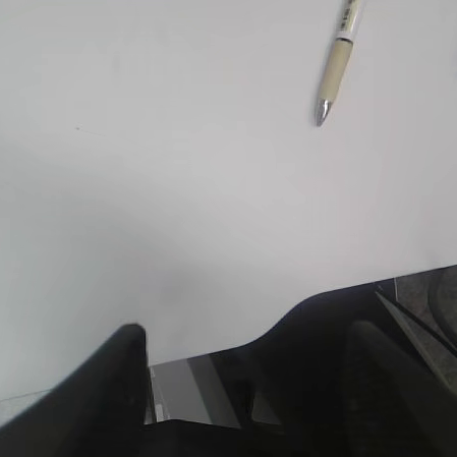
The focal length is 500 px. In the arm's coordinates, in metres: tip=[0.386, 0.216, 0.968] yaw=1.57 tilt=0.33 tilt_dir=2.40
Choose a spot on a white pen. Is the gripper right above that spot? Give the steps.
White pen: pixel (342, 48)
Where the gripper would land: (171, 238)
Gap right in the image ≈ 0.107 m
Gap up in the image ≈ 0.119 m
Image right, in the arm's axes = (cos(yaw), sin(yaw)) = (cos(1.57), sin(1.57)) = (0.001, 1.000)
Image up, in the arm's axes = (-sin(yaw), cos(yaw)) = (-1.000, 0.001)
Move = gap right * image right + gap up * image up = 0.107 * (0.001, 1.000) + 0.119 * (-1.000, 0.001) = (-0.119, 0.107) m
Target = tip + move = (0.386, 0.216) + (-0.119, 0.107) = (0.267, 0.323) m
Length of the move = sqrt((-0.119)^2 + 0.107^2) = 0.160 m
Lined up (within 0.02 m)? 0.160 >= 0.02, so no
